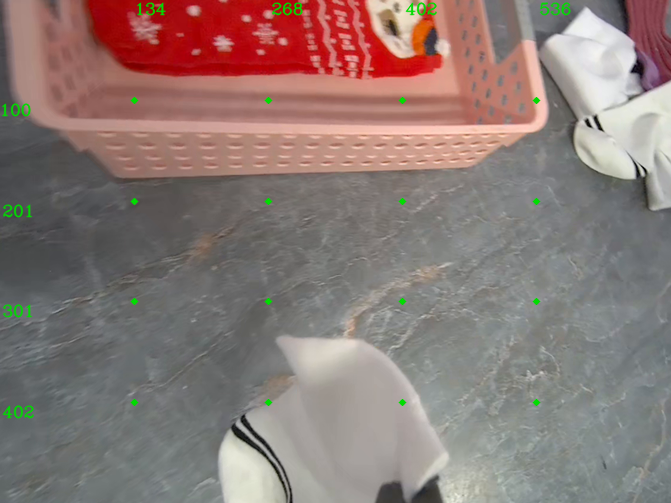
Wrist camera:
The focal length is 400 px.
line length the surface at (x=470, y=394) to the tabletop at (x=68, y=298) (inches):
11.0
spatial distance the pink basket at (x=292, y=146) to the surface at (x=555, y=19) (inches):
13.4
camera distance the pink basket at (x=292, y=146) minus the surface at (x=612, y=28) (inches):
-5.4
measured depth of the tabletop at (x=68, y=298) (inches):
10.5
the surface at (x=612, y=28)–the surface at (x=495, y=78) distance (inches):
8.1
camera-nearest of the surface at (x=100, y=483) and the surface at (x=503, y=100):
surface at (x=100, y=483)
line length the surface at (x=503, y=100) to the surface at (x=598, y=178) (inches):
6.4
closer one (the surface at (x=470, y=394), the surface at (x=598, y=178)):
surface at (x=470, y=394)
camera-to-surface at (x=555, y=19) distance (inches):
15.9
